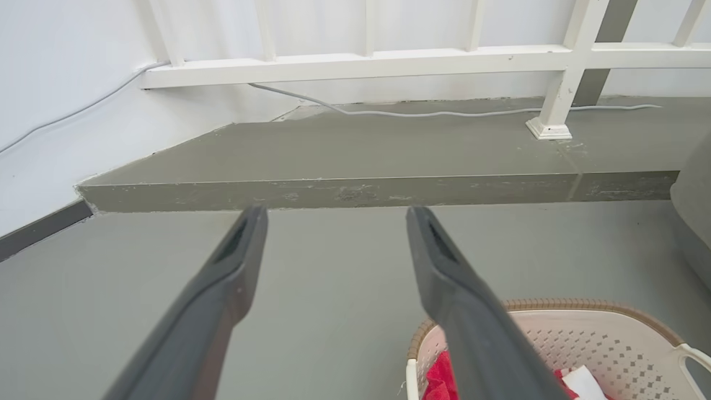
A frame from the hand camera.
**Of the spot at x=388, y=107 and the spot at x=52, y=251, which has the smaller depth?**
spot at x=52, y=251

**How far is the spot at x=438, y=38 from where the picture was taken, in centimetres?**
91.1

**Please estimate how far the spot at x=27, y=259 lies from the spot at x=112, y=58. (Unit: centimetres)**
44.1

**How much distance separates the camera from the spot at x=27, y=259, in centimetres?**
64.3

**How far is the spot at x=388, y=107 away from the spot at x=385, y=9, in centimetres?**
23.7

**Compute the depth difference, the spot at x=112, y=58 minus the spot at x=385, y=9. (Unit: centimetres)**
-23.1

